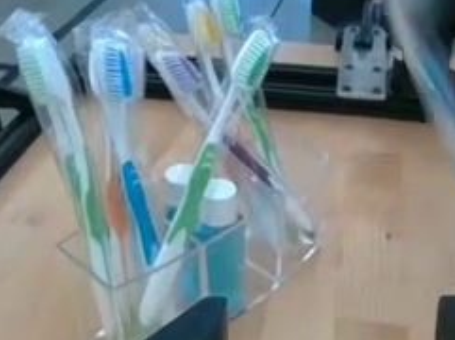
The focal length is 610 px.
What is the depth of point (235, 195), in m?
0.354
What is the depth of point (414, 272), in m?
0.442
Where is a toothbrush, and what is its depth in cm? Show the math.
Location: (250, 65)
Edge pixels: (143, 323), (264, 32)
Size in pixels = √((264 − 143)² + (323 − 32)²) = 315 px
Actual size ≈ 17.3 cm
Distance from the camera = focal length × actual size ÷ size in pixels = 610 × 17.3 ÷ 315 = 33.5 cm
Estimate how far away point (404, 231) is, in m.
0.481
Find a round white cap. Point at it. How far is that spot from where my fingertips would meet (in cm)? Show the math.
Where the fingertips would meet: pixel (329, 316), depth ≈ 11.0 cm
Round white cap: pixel (219, 206), depth ≈ 35.1 cm
Forward = object depth − fingertip depth = 35.1 − 11.0 = 24.1 cm
Right of the fingertips ≈ -4.0 cm
Down from the fingertips ≈ -2.1 cm
Straight-line distance = √(forward² + right² + down²) = √(24.1² + (-4.0)² + (-2.1)²) = 24.5 cm
